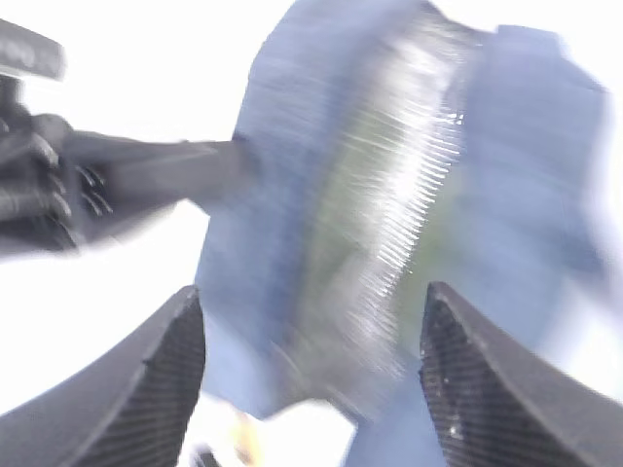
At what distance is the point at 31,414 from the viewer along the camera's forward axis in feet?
0.220

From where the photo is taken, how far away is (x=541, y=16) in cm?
29.0

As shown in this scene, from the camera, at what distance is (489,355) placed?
0.277ft

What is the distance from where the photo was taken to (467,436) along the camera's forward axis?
3.54 inches

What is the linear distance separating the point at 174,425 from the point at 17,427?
0.039m

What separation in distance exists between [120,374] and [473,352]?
6.1 cm

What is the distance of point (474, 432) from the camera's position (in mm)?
86

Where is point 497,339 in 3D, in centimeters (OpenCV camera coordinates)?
(3.5, 2.4, 9.2)

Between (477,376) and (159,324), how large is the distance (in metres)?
0.061

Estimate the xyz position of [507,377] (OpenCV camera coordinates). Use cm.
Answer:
(3.1, 2.6, 7.7)

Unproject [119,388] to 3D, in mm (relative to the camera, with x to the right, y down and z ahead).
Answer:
(-30, 27, 74)

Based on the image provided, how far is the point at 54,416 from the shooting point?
2.60 inches

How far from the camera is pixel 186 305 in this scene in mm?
102

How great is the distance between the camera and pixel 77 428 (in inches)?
2.48

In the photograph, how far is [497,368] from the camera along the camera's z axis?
80mm
